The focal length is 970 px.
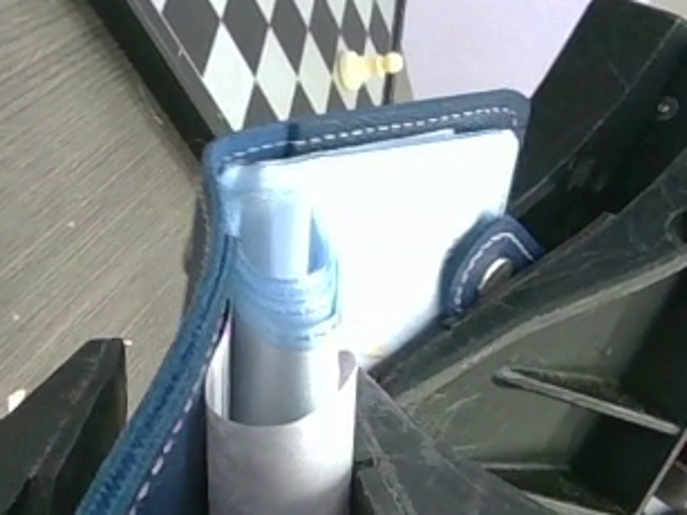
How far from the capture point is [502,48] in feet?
2.443

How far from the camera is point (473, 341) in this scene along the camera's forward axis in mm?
173

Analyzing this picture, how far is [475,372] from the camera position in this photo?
17.4 cm

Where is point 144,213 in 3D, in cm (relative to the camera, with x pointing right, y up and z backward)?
(-7.8, 1.7, -37.2)

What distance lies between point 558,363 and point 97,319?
0.196 m

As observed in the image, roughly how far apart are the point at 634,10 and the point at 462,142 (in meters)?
0.084

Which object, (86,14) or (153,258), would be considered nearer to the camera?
(86,14)

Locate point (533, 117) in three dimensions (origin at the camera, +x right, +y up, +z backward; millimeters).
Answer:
(41, 31, -217)

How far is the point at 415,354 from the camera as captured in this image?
171mm

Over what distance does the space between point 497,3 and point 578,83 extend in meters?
0.539

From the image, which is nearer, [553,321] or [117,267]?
[553,321]

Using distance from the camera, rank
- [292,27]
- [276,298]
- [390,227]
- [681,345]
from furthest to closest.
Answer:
[292,27], [681,345], [390,227], [276,298]

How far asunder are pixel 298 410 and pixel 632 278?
9.7 cm

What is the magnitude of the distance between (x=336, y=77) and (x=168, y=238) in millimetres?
181

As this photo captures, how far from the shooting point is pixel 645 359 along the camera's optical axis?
20.5 cm

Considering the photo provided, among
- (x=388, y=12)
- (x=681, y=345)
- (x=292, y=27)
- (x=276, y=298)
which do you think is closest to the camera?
(x=276, y=298)

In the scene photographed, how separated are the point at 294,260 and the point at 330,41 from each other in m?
0.435

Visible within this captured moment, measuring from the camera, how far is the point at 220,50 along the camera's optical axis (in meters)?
0.401

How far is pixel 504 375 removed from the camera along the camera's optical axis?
0.179 meters

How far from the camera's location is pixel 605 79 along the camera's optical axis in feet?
0.705

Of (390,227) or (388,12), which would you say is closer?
(390,227)

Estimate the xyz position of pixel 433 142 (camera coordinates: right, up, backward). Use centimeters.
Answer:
(1.4, 1.8, -15.5)

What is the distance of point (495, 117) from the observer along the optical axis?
16.4cm
